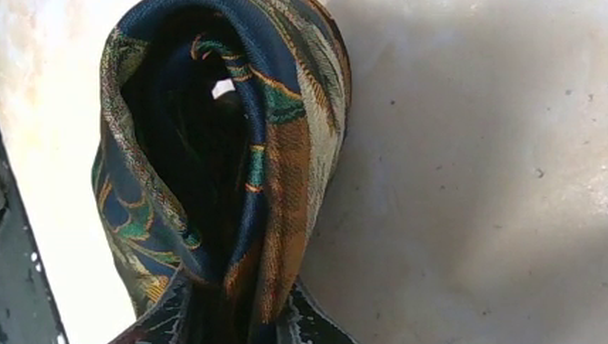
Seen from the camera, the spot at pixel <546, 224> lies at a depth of 119 millimeters.
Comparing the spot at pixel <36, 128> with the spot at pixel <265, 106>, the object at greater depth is the spot at pixel <36, 128>.
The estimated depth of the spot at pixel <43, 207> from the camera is 278 millimeters.
